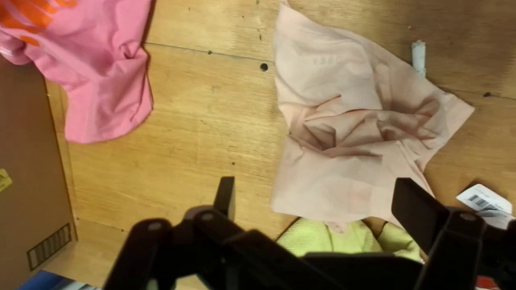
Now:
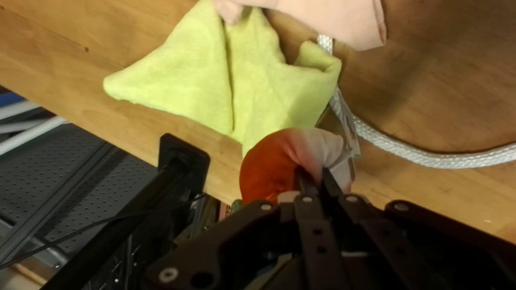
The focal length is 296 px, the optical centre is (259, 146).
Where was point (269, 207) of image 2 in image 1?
on the gripper
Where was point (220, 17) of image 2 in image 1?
[326, 227]
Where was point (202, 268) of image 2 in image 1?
on the gripper
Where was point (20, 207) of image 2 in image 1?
out of view
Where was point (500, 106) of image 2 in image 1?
out of view
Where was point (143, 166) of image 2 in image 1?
out of view
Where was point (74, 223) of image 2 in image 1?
out of view
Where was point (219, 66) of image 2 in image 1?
hidden
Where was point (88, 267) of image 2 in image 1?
out of view
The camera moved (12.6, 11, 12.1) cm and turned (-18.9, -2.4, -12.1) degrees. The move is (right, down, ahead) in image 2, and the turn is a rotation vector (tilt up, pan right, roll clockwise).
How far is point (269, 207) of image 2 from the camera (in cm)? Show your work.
Match in image 1: it moves with the camera, so can't triangulate
Estimated depth ≈ 11.9 cm
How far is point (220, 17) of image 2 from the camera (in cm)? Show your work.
Match in image 1: (326, 227)
Lens distortion: small
With the camera's turn undone = (326, 227) rotated by (18.9, 2.4, 12.1) degrees = (328, 141)
Parallax in y = 141 - 17 = 124 px
Pixels from centre = 141 - 146 = -5 px
Depth = (focal length × move down - pixels from centre × move ahead) / parallax = (296 × 11 - (-5) × 12.1) / 124 = (3256 - (-60.5)) / 124 = 3316.5 / 124 = 26.7 cm
